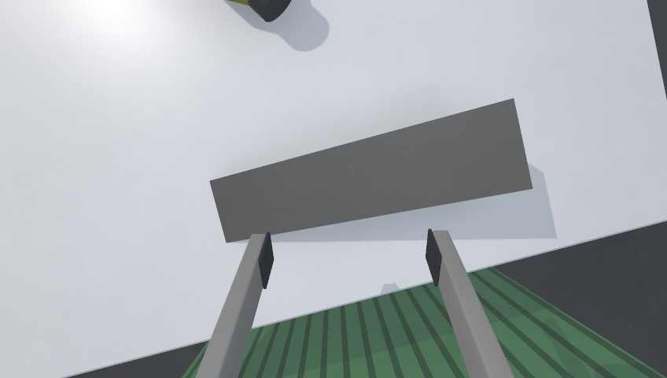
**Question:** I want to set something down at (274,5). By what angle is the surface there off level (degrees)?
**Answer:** 90°

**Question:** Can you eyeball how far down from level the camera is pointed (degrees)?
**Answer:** 86°

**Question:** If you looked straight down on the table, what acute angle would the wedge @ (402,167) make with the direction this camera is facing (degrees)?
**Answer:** 77°

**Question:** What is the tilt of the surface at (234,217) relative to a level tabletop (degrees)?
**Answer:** 22°

